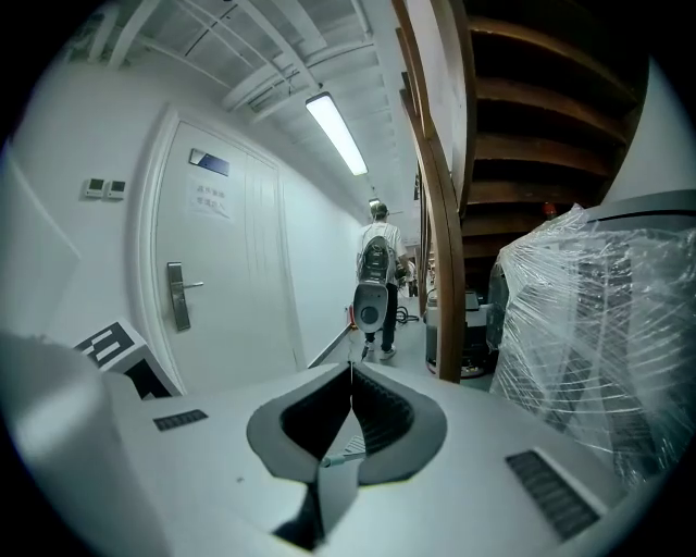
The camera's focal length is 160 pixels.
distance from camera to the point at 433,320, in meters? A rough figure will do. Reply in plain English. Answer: Along the camera's viewing axis, the point at 433,320 is 1.44 meters out.
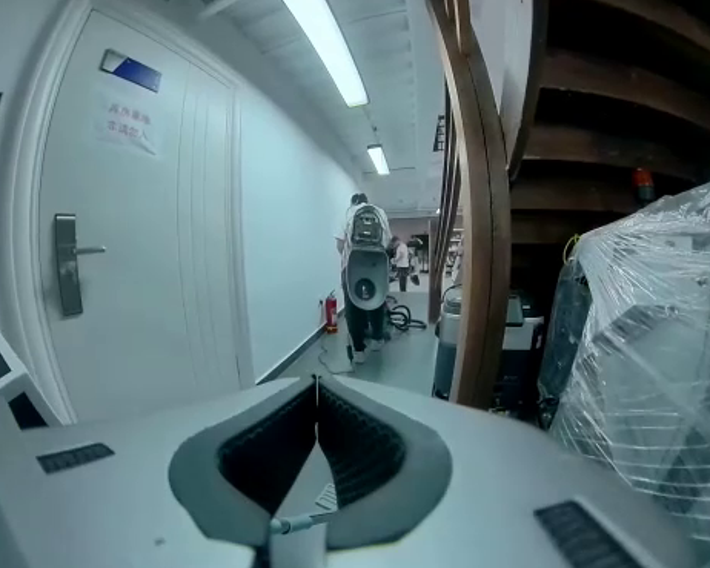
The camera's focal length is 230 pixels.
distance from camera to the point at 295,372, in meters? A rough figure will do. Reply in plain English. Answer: Along the camera's viewing axis, the point at 295,372 is 2.10 meters out.
